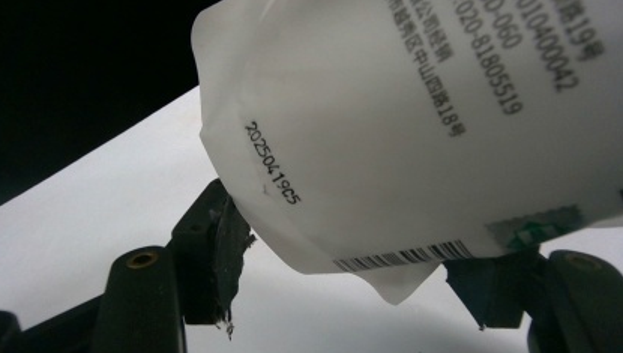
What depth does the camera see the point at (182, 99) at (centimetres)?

About 43.5 centimeters.

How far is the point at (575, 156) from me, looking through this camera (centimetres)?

About 5.9 centimeters.

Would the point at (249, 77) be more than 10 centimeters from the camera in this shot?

No.

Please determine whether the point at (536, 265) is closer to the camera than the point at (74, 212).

Yes.

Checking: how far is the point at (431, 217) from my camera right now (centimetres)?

About 6.2 centimeters.

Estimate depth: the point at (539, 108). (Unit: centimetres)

About 5.0 centimeters.

